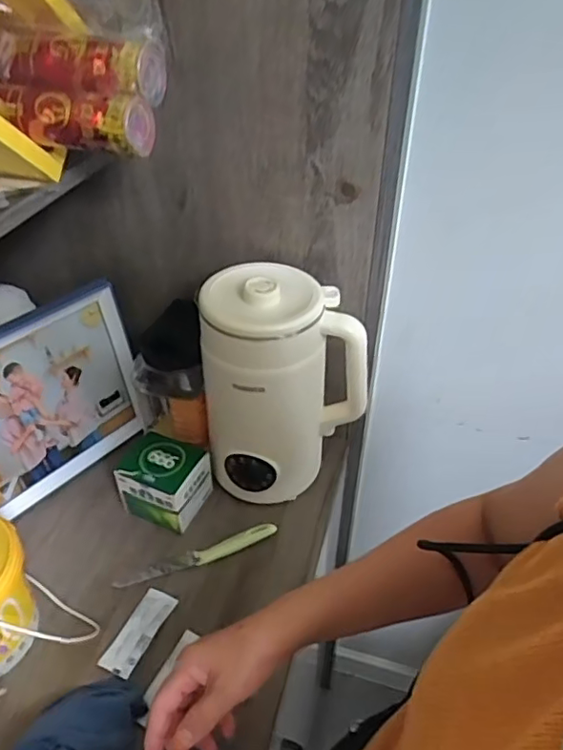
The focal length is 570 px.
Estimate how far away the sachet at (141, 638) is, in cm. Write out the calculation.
Opposite edges: (164, 592), (110, 673)
Actual size parallel to the image plane: about 10.2 cm
Apparent size = sqrt((164 - 110)^2 + (673 - 592)^2) = 97 px
Depth = focal length * actual size / apparent size = 570 * 10.2 / 97 = 59.9 cm
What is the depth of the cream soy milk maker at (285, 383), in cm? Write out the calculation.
Opposite edges: (278, 263), (278, 504)
Actual size parallel to the image plane: about 28.7 cm
Apparent size = 504 - 263 = 241 px
Depth = focal length * actual size / apparent size = 570 * 28.7 / 241 = 67.9 cm
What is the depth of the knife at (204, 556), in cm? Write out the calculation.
Opposite edges: (116, 588), (277, 526)
Actual size parallel to the image plane: about 20.1 cm
Apparent size = sqrt((277 - 116)^2 + (588 - 526)^2) = 173 px
Depth = focal length * actual size / apparent size = 570 * 20.1 / 173 = 66.2 cm
